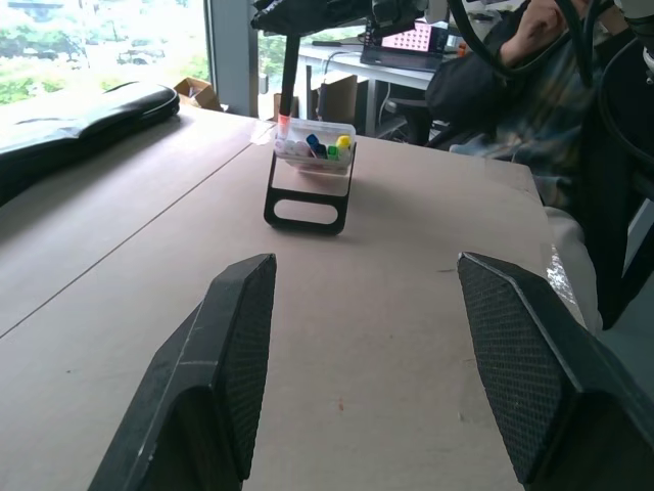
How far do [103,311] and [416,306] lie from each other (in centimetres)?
22.0

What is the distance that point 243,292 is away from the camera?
0.075m

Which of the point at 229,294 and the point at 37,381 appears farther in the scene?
the point at 37,381

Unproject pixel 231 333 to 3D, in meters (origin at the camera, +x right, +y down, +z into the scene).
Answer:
(-0.016, 0.014, 0.065)

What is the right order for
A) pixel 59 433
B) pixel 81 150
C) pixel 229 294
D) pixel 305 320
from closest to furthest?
1. pixel 229 294
2. pixel 59 433
3. pixel 305 320
4. pixel 81 150

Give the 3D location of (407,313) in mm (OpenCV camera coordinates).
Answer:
(59, 49, 300)

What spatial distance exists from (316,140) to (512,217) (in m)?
0.231

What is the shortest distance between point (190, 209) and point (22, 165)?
0.606 feet

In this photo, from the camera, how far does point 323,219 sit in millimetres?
399

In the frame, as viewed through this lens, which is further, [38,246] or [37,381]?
[38,246]

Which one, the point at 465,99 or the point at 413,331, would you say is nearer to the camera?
the point at 413,331

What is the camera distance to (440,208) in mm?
448

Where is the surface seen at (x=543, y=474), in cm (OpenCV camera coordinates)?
(3.5, 3.6, 6.4)

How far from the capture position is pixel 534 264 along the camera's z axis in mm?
361

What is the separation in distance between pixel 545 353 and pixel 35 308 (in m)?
0.301

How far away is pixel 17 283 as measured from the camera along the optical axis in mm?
280

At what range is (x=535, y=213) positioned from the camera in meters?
0.458

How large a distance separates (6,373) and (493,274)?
256 millimetres

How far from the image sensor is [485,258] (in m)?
0.094

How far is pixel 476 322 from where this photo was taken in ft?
0.301

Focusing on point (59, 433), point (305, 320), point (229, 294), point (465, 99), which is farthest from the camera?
point (465, 99)

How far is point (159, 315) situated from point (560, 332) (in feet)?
0.831

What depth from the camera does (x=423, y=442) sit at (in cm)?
21.3
